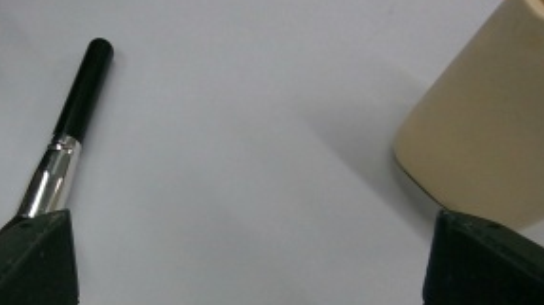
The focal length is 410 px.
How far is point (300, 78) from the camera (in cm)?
27.0
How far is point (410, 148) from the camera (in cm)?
22.7
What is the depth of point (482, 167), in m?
0.194
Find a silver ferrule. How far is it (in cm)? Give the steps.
Position in the image: (50, 182)
Endpoints: (35, 172), (70, 186)
Span in pixels = √((70 - 35)² + (186 - 172)²) = 38 px
Actual span ≈ 1.8 cm
Distance from the camera = focal length × actual span / span in pixels = 410 × 1.8 / 38 = 19.4 cm
